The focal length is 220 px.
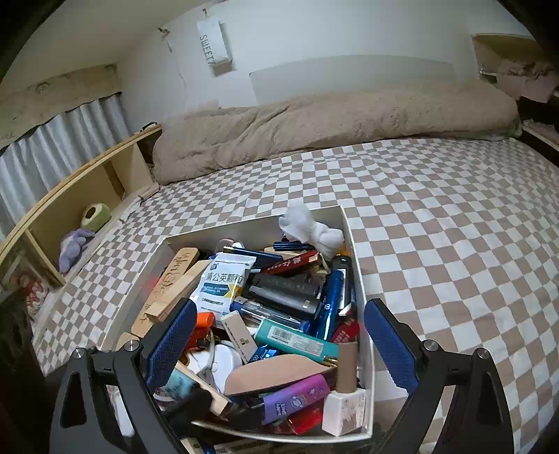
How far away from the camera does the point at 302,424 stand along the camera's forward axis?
12.9 cm

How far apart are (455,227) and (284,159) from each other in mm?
627

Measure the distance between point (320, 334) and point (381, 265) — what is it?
18.5 centimetres

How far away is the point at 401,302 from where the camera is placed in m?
0.255

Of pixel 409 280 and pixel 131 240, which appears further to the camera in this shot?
pixel 131 240

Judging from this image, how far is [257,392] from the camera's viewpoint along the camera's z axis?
13.8 centimetres

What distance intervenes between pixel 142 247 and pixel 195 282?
41.8 cm

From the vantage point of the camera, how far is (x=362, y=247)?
0.358m

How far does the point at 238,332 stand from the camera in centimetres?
18.2

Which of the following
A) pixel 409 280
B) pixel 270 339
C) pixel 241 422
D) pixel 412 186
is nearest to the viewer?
pixel 241 422

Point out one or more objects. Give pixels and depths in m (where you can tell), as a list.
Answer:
- teal lighter (297,341): 0.170 m
- beige duvet (332,119): 0.738 m
- wooden shelf (77,196)

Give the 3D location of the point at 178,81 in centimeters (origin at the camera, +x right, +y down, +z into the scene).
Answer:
(-58.7, -90.3, 87.1)

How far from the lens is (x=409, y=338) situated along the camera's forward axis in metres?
0.071

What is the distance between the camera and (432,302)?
0.235 m

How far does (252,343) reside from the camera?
18.4 centimetres

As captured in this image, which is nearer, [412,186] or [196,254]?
[196,254]

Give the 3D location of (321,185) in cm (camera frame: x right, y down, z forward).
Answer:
(10.8, -14.7, 55.9)

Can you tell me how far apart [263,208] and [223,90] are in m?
0.858
